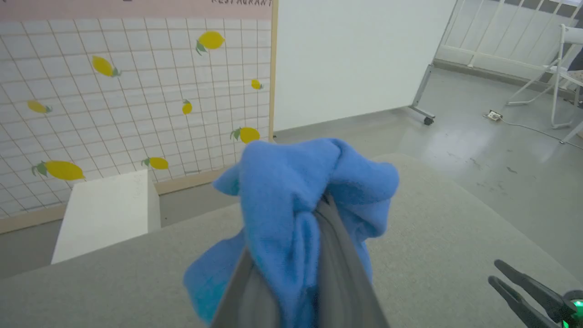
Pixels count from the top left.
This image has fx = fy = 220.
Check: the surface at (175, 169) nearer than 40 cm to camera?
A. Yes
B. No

B.

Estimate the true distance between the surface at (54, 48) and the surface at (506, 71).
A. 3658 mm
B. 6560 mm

A.

